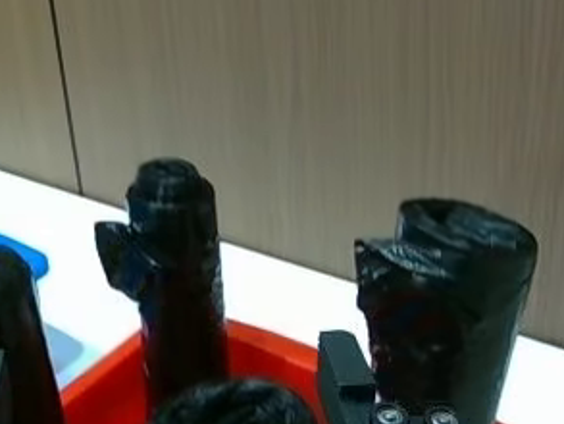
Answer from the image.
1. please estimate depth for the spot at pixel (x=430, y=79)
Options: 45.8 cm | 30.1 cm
45.8 cm
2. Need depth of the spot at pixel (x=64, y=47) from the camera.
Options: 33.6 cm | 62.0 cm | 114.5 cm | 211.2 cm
62.0 cm
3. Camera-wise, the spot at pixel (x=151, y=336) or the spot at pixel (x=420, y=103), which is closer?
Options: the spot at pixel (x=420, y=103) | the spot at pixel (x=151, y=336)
the spot at pixel (x=151, y=336)
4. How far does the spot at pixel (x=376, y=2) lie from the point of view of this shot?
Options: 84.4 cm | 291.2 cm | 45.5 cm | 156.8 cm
45.5 cm
